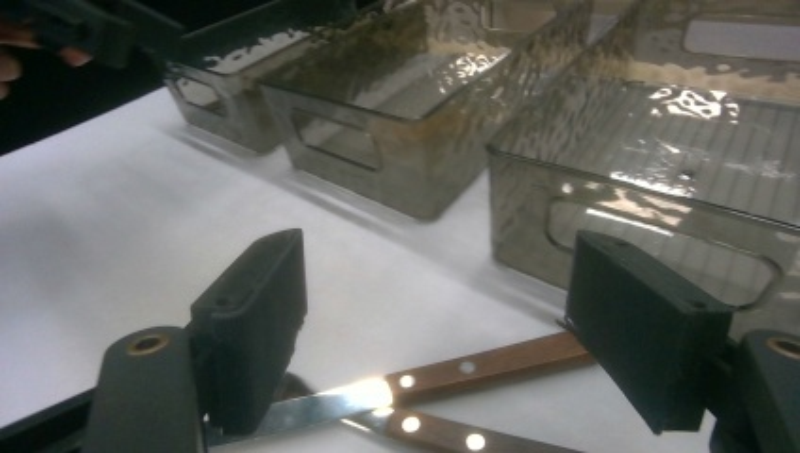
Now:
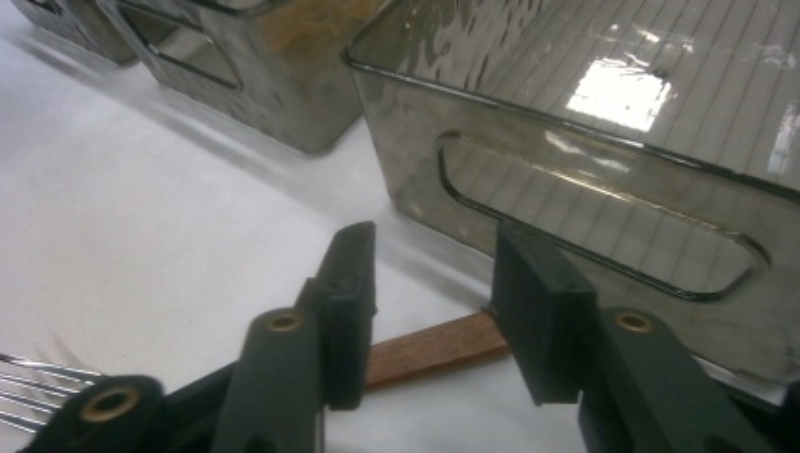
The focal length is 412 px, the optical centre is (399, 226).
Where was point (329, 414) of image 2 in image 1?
[460, 401]
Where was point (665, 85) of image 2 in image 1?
[692, 181]
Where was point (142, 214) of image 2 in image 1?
hidden
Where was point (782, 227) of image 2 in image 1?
[781, 248]
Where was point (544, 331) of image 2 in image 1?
on the gripper
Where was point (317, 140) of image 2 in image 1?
[430, 210]
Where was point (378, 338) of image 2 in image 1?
[491, 350]
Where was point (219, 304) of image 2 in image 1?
[362, 323]
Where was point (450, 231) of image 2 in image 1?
[541, 275]
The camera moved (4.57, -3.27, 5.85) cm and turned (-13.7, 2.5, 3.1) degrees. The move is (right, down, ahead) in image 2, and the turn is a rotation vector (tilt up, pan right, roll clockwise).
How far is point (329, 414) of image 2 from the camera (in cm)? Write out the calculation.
Match in image 1: (460, 401)
Lens distortion: small
Corrected for the turn = (460, 401) rotated by (13.7, -2.5, -3.1) degrees = (444, 290)
Shift in y = 290 - 414 = -124 px
Pixels from centre = 290 - 226 = 64 px
Depth = (focal length * move down - pixels from centre * move ahead) / shift = (412 * (-3.27) - 64 * 5.85) / (-124) = (-1347.24 - 374.4) / (-124) = -1721.64 / (-124) = 13.9 cm
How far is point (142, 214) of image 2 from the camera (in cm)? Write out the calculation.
Match in image 1: hidden, so can't triangulate
Depth: about 20.4 cm
